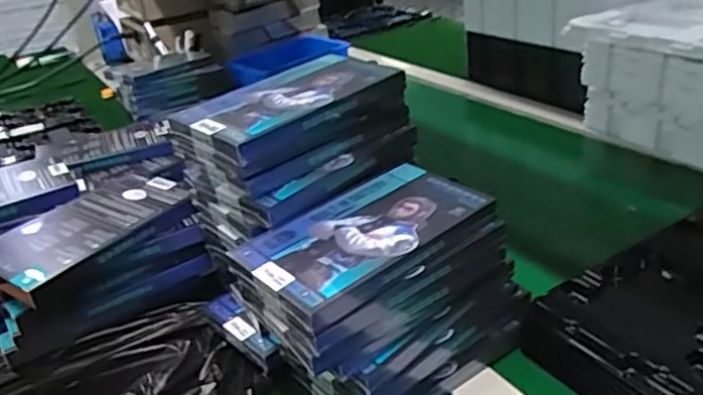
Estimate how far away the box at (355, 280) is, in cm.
43.5
